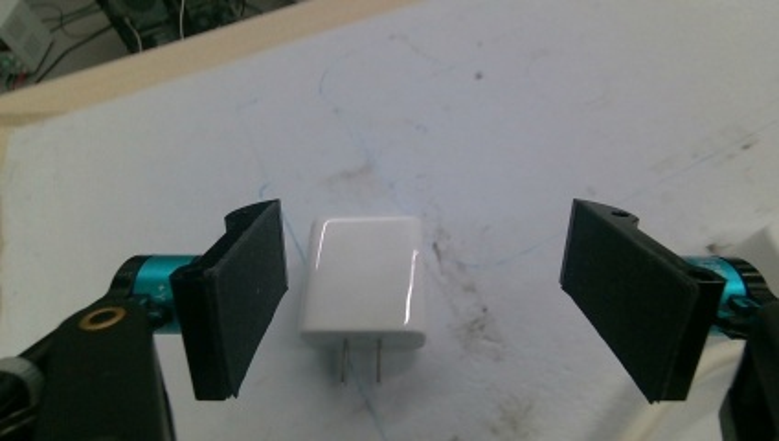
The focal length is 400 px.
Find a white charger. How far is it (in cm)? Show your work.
Position in the image: (364, 280)
Opposite edges: (304, 299), (423, 299)
Size in the image = 423 - 304 = 119 px
True size ~ 4.5 cm
Distance = focal length * true size / size in the image = 400 * 4.5 / 119 = 15.1 cm
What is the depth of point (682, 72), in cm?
24.6
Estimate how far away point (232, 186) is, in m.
0.212
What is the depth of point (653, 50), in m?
0.258
